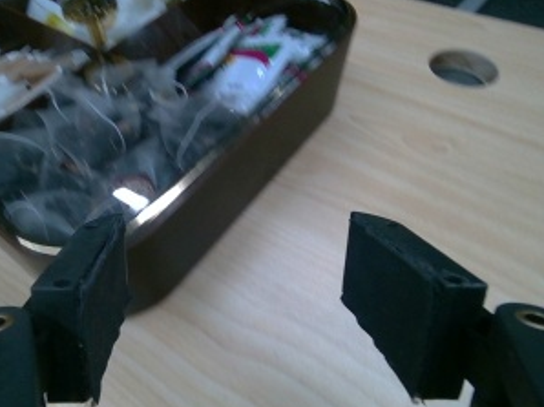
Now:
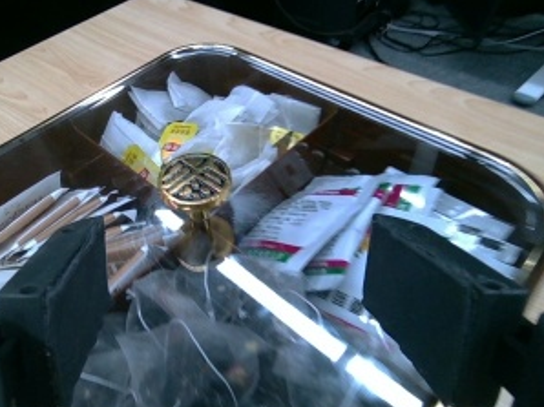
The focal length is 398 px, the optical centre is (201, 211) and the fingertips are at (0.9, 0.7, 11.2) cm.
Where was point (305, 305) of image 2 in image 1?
[174, 83]
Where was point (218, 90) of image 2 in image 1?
out of view
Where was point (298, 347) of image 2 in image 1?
[167, 104]
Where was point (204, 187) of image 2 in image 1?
[96, 7]
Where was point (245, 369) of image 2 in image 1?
[130, 121]
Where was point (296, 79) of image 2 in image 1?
out of view
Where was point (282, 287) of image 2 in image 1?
[158, 74]
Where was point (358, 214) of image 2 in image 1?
[222, 37]
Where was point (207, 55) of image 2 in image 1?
out of view
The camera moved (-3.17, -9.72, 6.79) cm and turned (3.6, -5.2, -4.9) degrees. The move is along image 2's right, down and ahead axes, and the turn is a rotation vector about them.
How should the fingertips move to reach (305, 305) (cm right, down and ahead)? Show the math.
Match in image 1: (174, 83)
Lens distortion: small
Corrected for the turn = (174, 83) rotated by (-3.6, 5.2, 4.9) degrees = (220, 110)
Disparity in y = 110 - 305 = -195 px
Pixels from centre = 110 - 211 = -101 px
Depth = (focal length · move down - pixels from centre · move ahead) / disparity = (398 · (-9.72) - (-101) · 6.79) / (-195) = (-3868.56 - (-685.79)) / (-195) = -3182.77 / (-195) = 16.3 cm
Right of the camera = (x - centre x) · depth / focal length = (305 - 201) · 16.3 / 398 = 4.3 cm
Down from the camera = (y - centre y) · depth / focal length = (305 - 211) · 16.3 / 398 = 3.8 cm
From the fingertips = (right, down, depth) - fingertips = (4.3, 3.8, 16.3) - (0.9, 0.7, 11.2) = (3.4, 3.1, 5.1) cm
Between the fingers? no
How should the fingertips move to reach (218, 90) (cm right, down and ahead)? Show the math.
Match in image 1: out of view, so can't triangulate
Depth ≈ 30.6 cm
Right of the camera = (x - centre x) · depth / focal length = (218 - 201) · 30.6 / 398 = 1.3 cm
Down from the camera = (y - centre y) · depth / focal length = (90 - 211) · 30.6 / 398 = -9.3 cm
From the fingertips = (right, down, depth) - fingertips = (1.3, -9.3, 30.6) - (0.9, 0.7, 11.2) = (0.4, -10.0, 19.4) cm
Between the fingers? no
